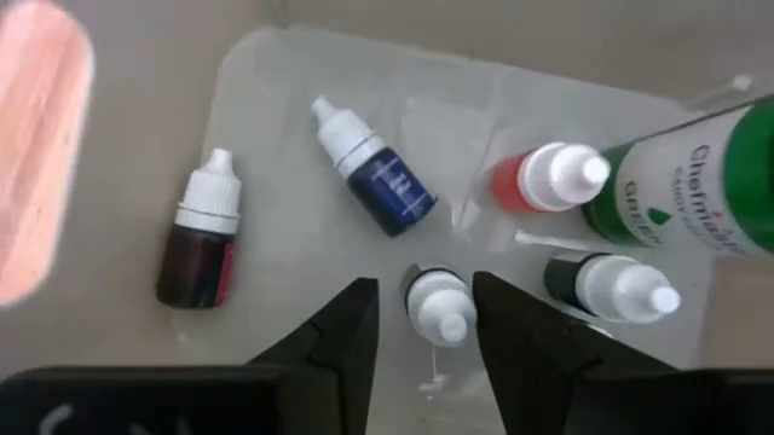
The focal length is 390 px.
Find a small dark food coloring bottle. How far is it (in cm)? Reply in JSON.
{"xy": [191, 285], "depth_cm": 11.5}
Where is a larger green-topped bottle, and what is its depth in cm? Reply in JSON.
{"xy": [689, 186], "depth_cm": 8.5}
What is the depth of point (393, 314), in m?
0.13
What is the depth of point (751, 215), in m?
0.07
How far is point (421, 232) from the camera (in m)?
0.13
